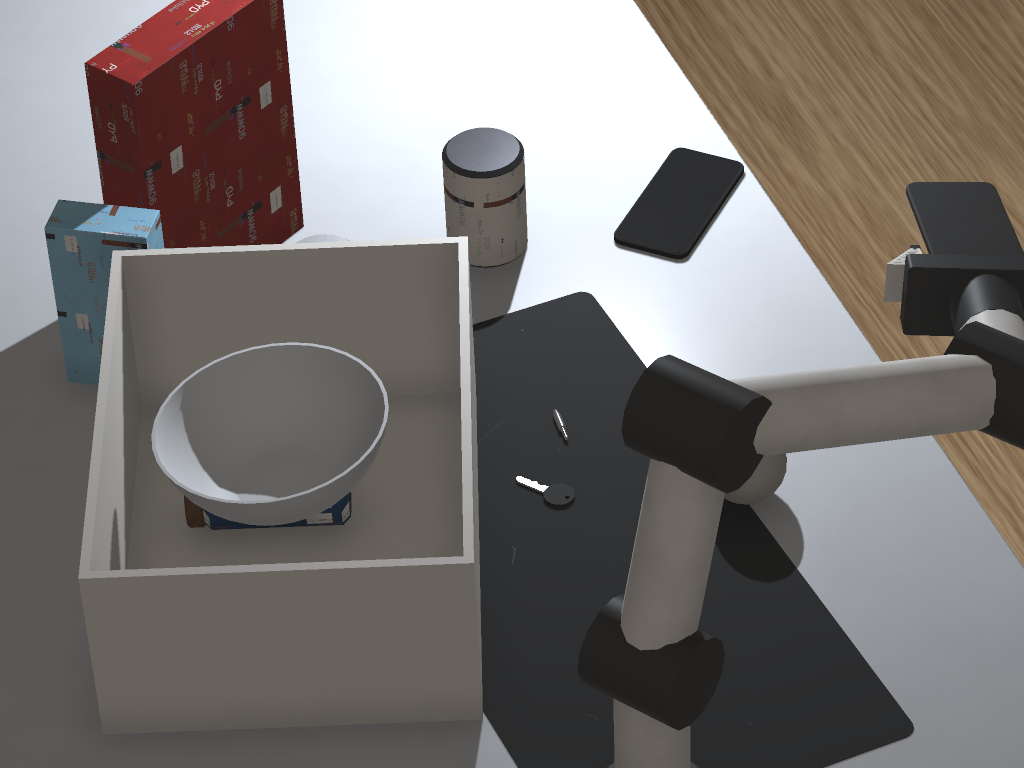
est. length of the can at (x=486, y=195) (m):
0.13
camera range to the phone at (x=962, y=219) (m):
2.82
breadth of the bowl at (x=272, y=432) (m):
0.19
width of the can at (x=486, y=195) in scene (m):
0.07
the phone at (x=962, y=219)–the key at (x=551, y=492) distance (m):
0.42
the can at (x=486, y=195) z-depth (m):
3.15
